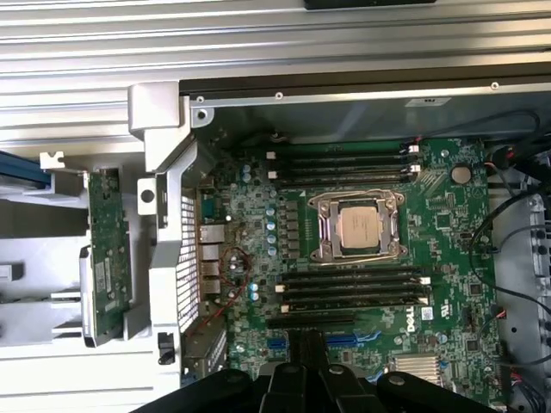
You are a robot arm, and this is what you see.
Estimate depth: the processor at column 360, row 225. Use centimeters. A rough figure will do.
Depth: 35 centimeters.
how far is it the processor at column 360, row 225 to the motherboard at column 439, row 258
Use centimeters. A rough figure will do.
About 9 centimeters.
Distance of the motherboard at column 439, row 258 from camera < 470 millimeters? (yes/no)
yes
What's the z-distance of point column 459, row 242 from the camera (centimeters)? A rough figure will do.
36 centimeters, roughly.
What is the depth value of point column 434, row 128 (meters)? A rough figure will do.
Close to 0.32 meters.
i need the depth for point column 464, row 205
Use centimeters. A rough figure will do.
Depth: 36 centimeters.
